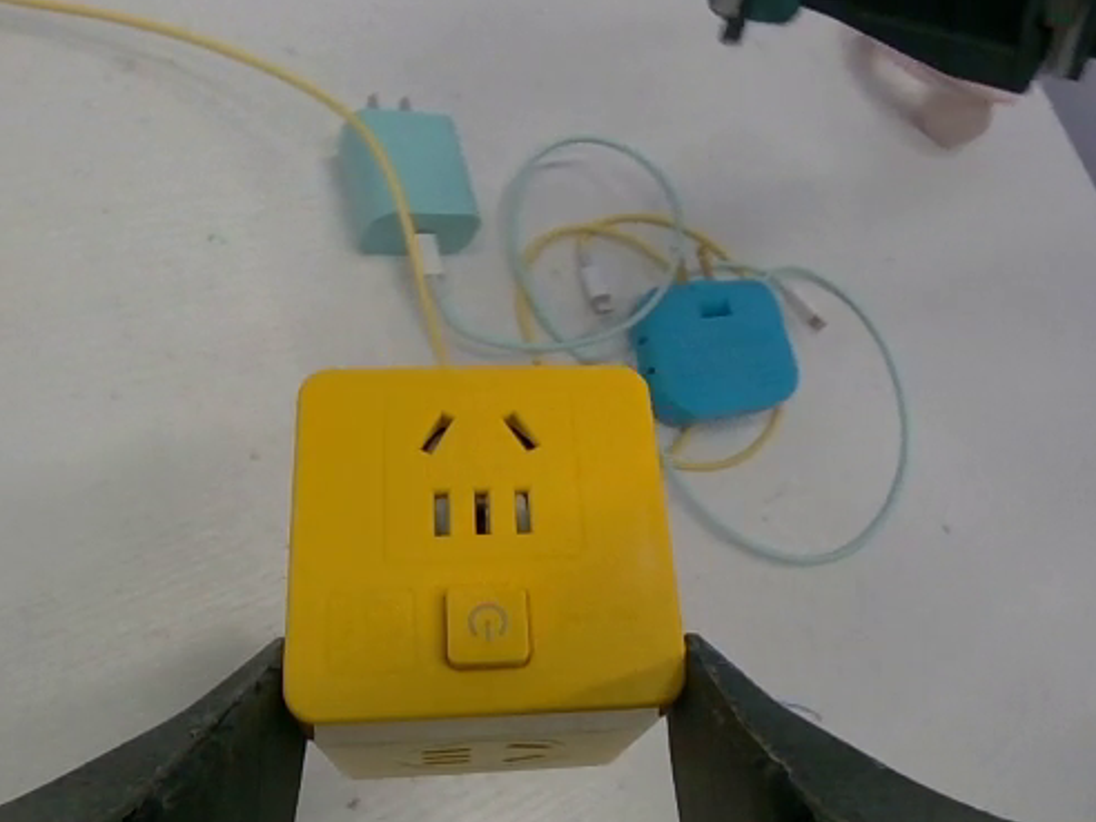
will need to grip the yellow plug at 482,598, how wide is it
Give it in centimeters. Answer: 5.7
Tell me: the yellow plug at 482,598 or the teal charger at 419,141, which is nearer the camera? Answer: yellow plug
